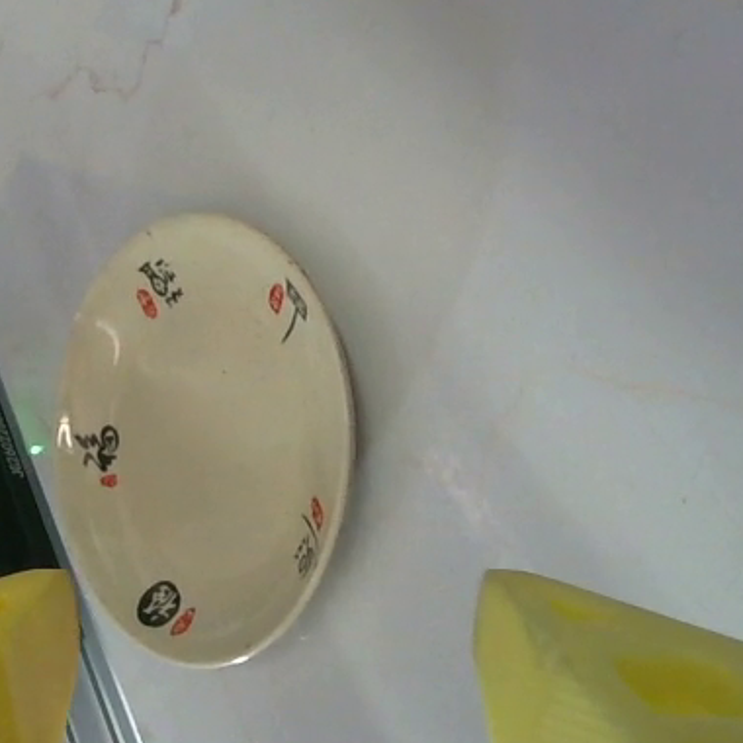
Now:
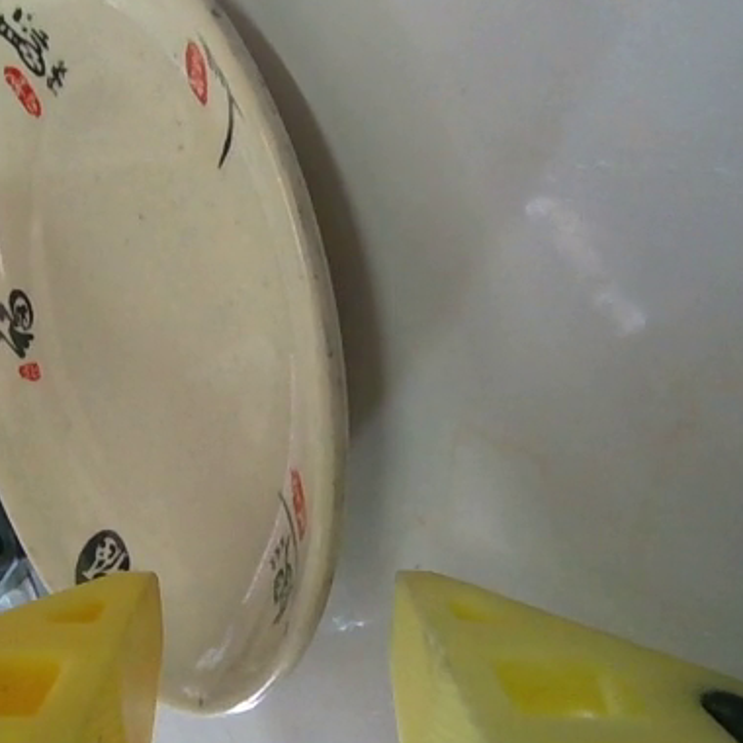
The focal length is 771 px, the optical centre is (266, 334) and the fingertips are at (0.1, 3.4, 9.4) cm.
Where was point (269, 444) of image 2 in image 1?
[296, 488]
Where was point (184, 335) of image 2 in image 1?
[243, 436]
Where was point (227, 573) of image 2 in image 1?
[256, 575]
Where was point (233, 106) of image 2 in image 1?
[297, 313]
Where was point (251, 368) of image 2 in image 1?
[287, 447]
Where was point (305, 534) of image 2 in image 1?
[323, 527]
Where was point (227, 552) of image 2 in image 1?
[260, 563]
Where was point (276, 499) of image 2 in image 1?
[300, 518]
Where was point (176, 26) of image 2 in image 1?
[268, 274]
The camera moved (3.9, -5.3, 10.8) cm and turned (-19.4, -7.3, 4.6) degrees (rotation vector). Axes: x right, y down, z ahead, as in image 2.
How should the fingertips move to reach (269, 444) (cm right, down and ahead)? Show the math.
Match in image 1: (296, 488)
Lens distortion: small
Without the rotation = (296, 488) rotated by (19.4, 7.3, -4.6) degrees = (397, 217)
Parallax in y = 217 - 444 = -227 px
Pixels from centre = 217 - 334 = -117 px
Depth = (focal length × move down - pixels from centre × move ahead) / parallax = (771 × (-5.3) - (-117) × 10.8) / (-227) = (-4086.3 - (-1263.6)) / (-227) = -2822.7 / (-227) = 12.4 cm
Right of the camera = (x - centre x) × depth / focal length = (269 - 266) × 12.4 / 771 = 0.0 cm
Down from the camera = (y - centre y) × depth / focal length = (444 - 334) × 12.4 / 771 = 1.8 cm
Offset = (right, down, depth) - fingertips = (0.0, 1.8, 12.4) - (0.1, 3.4, 9.4) = (-0.1, -1.6, 3.0) cm
Between the fingers? no
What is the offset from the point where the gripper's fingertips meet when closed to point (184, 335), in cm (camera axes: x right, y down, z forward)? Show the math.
Match in image 1: (243, 436)
Lens distortion: small
Without the rotation = (243, 436) rotated by (19.4, 7.3, -4.6) degrees = (340, 169)
Parallax in y = 169 - 335 = -166 px
Pixels from centre = 169 - 334 = -165 px
Depth = (focal length × move down - pixels from centre × move ahead) / parallax = (771 × (-5.3) - (-165) × 10.8) / (-166) = (-4086.3 - (-1782)) / (-166) = -2304.3 / (-166) = 13.9 cm
Right of the camera = (x - centre x) × depth / focal length = (184 - 266) × 13.9 / 771 = -1.5 cm
Down from the camera = (y - centre y) × depth / focal length = (335 - 334) × 13.9 / 771 = 0.0 cm
Offset = (right, down, depth) - fingertips = (-1.5, 0.0, 13.9) - (0.1, 3.4, 9.4) = (-1.6, -3.4, 4.5) cm
Between the fingers? no
